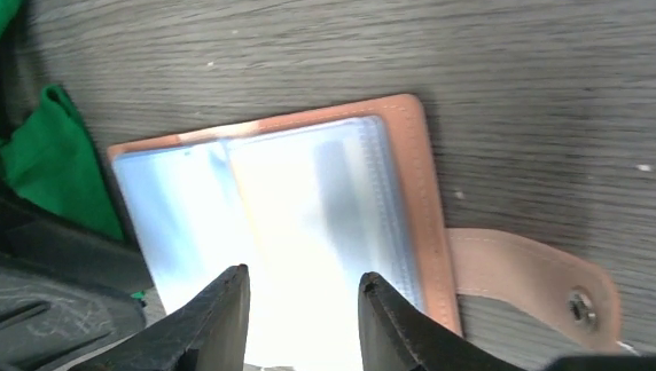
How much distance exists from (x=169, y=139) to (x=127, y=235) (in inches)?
2.83

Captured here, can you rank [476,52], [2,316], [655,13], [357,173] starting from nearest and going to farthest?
[655,13]
[476,52]
[357,173]
[2,316]

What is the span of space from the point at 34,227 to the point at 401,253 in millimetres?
171

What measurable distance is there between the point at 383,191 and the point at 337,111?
0.093 feet

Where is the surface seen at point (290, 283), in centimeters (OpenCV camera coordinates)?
(-1.4, 3.6, 18.1)

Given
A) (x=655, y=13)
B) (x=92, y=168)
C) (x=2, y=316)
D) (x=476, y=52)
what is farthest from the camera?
(x=92, y=168)

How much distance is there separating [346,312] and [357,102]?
73 millimetres

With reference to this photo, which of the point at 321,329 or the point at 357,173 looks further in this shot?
the point at 321,329

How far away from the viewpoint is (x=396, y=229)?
15.1 cm

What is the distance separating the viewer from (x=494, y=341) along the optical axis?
0.494 feet

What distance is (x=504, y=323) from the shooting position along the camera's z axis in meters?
0.147

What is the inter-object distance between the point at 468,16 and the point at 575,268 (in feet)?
0.231

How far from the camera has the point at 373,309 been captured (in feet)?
0.363

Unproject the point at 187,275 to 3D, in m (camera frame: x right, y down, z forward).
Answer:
(-0.062, 0.040, 0.215)

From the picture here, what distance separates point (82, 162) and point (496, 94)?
0.645 ft

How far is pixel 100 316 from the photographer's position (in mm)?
184

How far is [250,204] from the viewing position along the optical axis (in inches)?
7.07

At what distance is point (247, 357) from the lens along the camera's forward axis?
214 mm

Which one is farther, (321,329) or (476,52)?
(321,329)

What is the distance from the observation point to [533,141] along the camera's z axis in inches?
4.99

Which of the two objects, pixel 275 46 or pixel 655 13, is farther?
pixel 275 46

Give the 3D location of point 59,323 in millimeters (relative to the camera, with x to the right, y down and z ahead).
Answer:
(-103, 53, 181)

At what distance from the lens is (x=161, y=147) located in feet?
0.672
